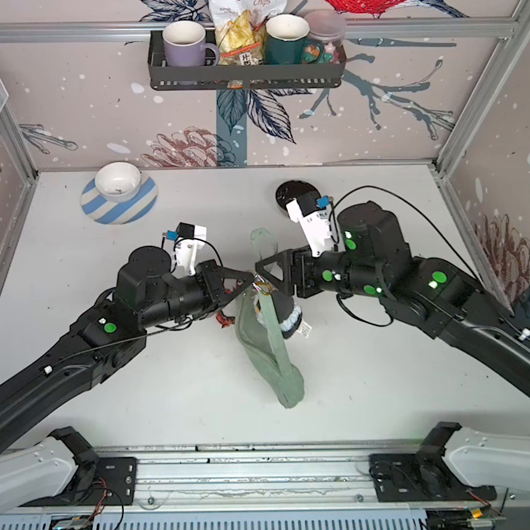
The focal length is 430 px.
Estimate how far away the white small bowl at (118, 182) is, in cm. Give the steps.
Real size ~ 12.0 cm
Endpoints: (94, 182), (141, 182)
Apparent size = 141 - 94 = 47 px
Depth = focal length * real size / apparent size = 430 * 12.0 / 47 = 109.8 cm
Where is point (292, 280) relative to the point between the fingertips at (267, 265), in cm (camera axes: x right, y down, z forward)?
2.5, 0.9, -8.9
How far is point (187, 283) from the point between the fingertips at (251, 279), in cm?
12.0
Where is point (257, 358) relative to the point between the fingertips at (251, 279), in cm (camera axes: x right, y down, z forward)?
1.3, 14.1, 3.1
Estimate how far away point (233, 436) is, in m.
0.792
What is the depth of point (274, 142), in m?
1.239
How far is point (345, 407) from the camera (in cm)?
82.9
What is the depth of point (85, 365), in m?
0.516
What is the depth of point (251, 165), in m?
1.272
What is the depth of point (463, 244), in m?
1.074
